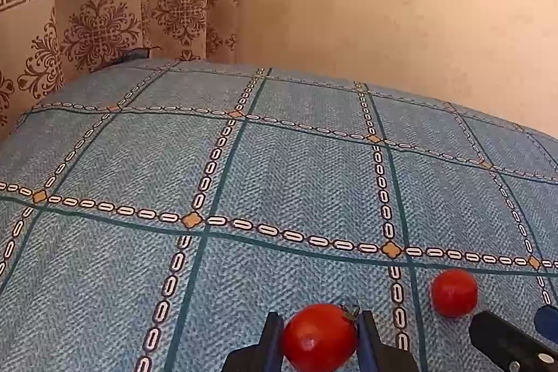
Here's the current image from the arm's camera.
Measure the width of the red tomato from the image. [millimeters] No need to be exact.
=> 26 millimeters
Distance between the blue patterned bedspread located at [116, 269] and the red tomato located at [319, 340] please
[millimeters] No need to be exact.
=> 129 millimeters
